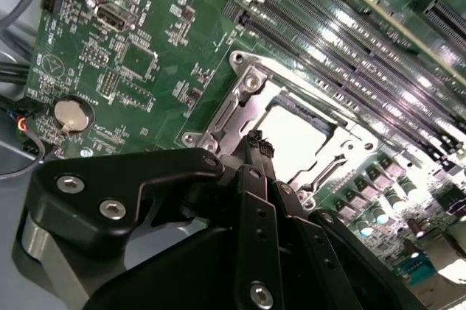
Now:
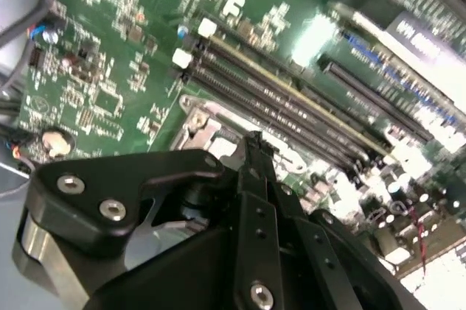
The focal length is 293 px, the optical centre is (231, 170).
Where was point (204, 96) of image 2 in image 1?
[261, 51]
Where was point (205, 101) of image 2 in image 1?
[262, 59]
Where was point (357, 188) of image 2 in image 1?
[446, 170]
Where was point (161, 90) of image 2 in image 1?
[207, 45]
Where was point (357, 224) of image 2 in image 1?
[427, 219]
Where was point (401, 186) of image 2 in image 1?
out of view
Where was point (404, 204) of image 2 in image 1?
out of view
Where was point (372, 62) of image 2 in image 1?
out of view
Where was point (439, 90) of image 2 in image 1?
out of view
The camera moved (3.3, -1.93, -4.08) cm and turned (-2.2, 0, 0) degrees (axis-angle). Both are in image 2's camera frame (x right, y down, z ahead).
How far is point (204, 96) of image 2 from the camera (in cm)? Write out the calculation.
Same point in image 1: (261, 51)
Lens distortion: small
Corrected for the turn = (261, 51) rotated by (2.2, 0, 0) degrees = (261, 38)
Shift in y = 38 - 96 = -58 px
Pixels from centre = 38 - 170 = -132 px
Depth = (focal length × move down - pixels from centre × move ahead) / shift = (293 × (-1.93) - (-132) × (-4.08)) / (-58) = (-565.49 - 538.56) / (-58) = -1104.05 / (-58) = 19.0 cm
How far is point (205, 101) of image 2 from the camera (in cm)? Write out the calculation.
Same point in image 1: (262, 59)
Lens distortion: small
Corrected for the turn = (262, 59) rotated by (2.2, 0, 0) degrees = (262, 46)
Shift in x = 262 - 205 = 57 px
Pixels from centre = 262 - 231 = 31 px
Depth = (focal length × move right - pixels from centre × move ahead) / shift = (293 × 3.3 - 31 × (-4.08)) / 57 = (966.9 - (-126.48)) / 57 = 1093.38 / 57 = 19.2 cm
